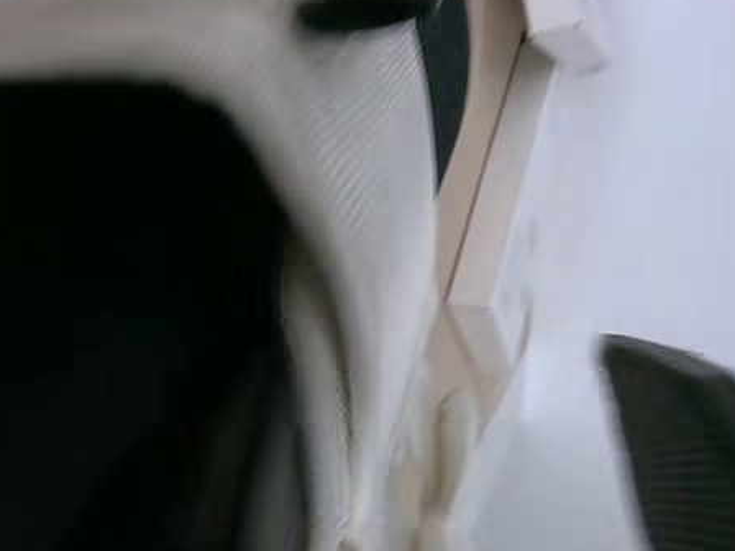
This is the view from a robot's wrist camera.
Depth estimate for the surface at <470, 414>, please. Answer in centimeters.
The surface at <470, 414> sits about 38.1 centimeters away.

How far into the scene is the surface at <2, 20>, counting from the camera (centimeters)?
Estimated at 7.5 centimeters.

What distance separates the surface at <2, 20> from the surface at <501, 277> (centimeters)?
Just about 27.9 centimeters.

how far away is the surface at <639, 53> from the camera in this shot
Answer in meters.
I'd say 0.456 meters.

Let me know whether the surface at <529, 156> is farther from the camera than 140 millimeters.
yes

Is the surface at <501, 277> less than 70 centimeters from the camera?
yes

